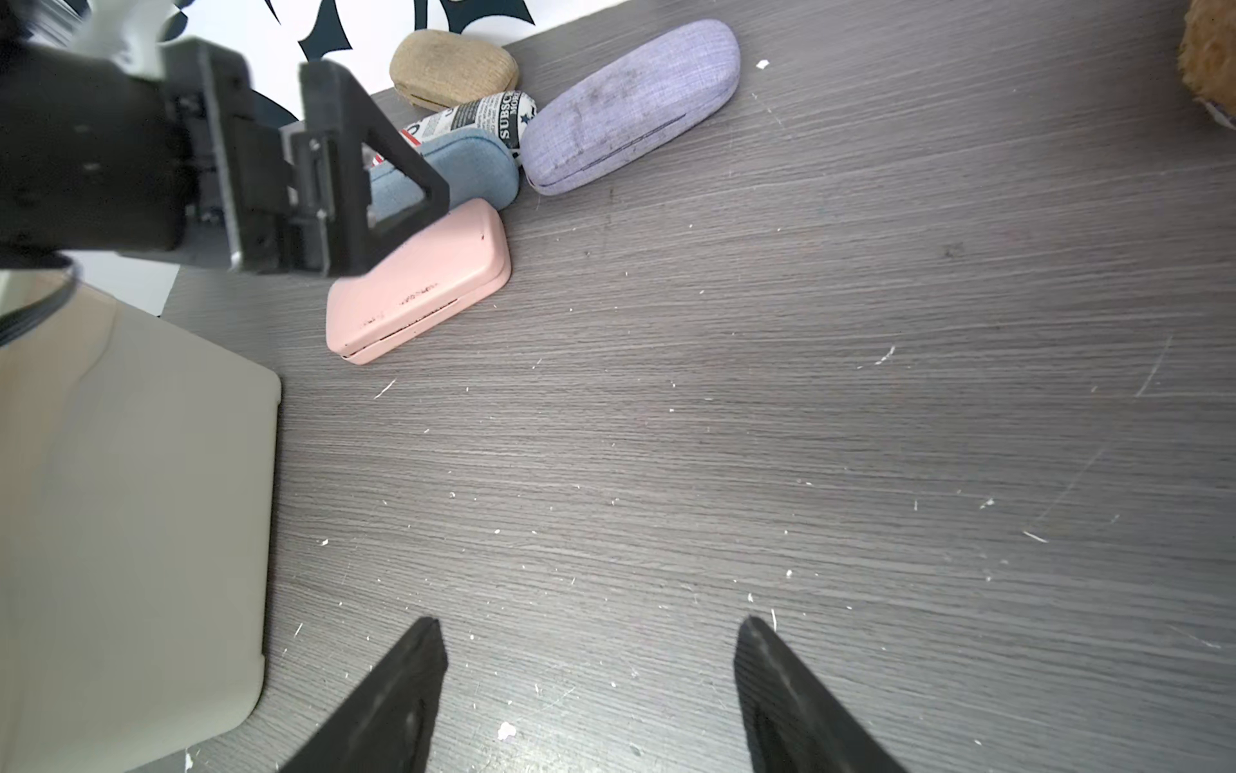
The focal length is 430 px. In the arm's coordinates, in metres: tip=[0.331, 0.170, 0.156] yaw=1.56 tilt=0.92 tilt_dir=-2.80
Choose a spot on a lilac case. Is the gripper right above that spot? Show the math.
Lilac case: pixel (654, 92)
Going straight down, the gripper lands at: (715, 603)
Gap right in the picture ≈ -0.004 m
Gap up in the picture ≈ 0.282 m
Picture right, in the arm's axes = (cos(yaw), sin(yaw)) = (cos(1.56), sin(1.56)) = (0.011, 1.000)
Picture up, in the arm's axes = (-sin(yaw), cos(yaw)) = (-1.000, 0.011)
Move = gap right · picture right + gap up · picture up = -0.004 · (0.011, 1.000) + 0.282 · (-1.000, 0.011) = (-0.282, -0.001) m
Goal = tip + move = (0.331, 0.170) + (-0.282, -0.001) = (0.049, 0.169) m
Length of the move = √((-0.282)² + (-0.001)²) = 0.282 m
Lined up (within 0.02 m)? 0.282 ≥ 0.02, so no
